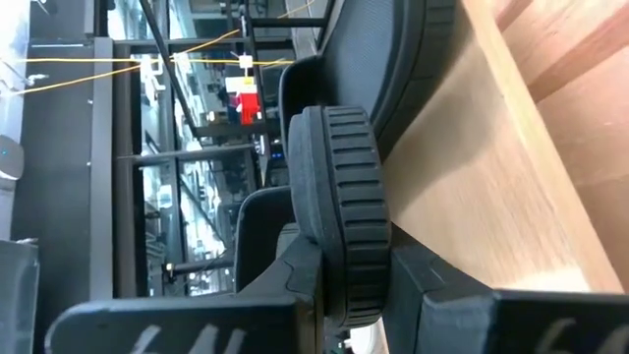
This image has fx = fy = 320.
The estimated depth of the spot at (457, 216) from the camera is 158mm.
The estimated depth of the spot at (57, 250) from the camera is 2949mm.
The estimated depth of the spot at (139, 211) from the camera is 3333mm.
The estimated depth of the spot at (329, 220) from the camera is 84mm.
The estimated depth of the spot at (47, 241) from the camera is 2956mm.
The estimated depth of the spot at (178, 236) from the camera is 3446mm.
